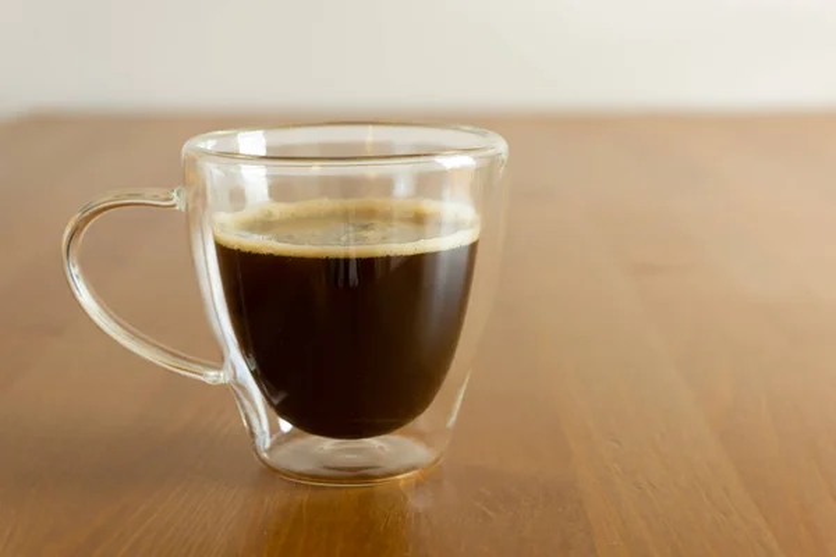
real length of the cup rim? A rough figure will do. 86 millimetres.
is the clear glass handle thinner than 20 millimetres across Nope.
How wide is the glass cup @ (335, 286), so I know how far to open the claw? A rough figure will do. 99 millimetres.
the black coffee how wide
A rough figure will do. 61 millimetres.
